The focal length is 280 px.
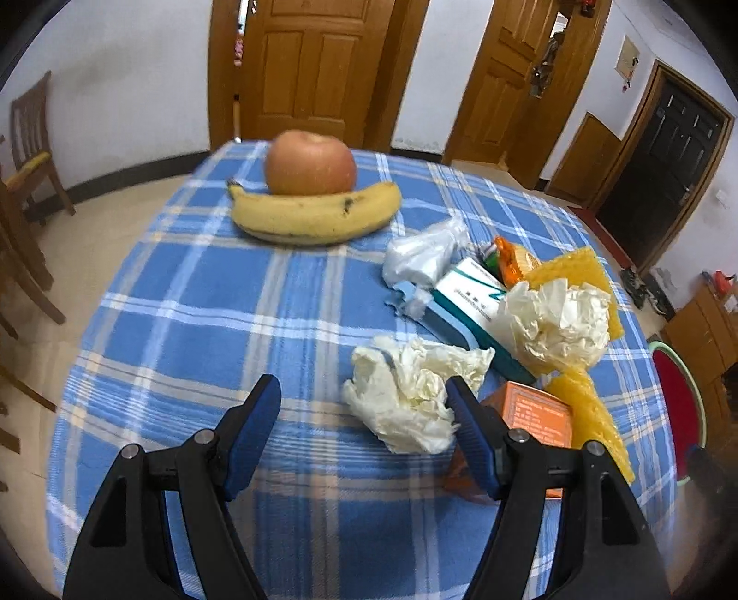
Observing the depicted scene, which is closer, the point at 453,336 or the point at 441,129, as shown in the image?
the point at 453,336

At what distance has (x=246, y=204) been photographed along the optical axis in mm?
181

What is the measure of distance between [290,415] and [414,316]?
93 millimetres

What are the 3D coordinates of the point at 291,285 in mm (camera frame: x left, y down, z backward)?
(48, -12, -177)

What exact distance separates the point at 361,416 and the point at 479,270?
134 mm

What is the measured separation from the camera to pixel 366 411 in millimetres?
106

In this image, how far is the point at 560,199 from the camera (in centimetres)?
205.4

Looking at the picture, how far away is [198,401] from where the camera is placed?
0.121 m

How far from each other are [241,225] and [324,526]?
0.634ft

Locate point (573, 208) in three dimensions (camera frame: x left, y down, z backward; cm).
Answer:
(-194.5, -90.1, -201.5)

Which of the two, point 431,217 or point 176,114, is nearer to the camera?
point 431,217

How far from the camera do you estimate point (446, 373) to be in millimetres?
119

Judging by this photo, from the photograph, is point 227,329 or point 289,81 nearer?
point 227,329

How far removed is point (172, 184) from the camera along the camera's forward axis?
113.0 centimetres

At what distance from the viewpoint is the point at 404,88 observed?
3.726 ft

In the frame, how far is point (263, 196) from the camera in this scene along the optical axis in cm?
18.1

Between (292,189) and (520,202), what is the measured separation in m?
0.304

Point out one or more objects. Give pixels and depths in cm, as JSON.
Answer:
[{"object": "desk", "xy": [194, 296], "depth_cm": 15.8}, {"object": "crumpled tissue", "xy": [411, 397], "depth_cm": 10.7}]
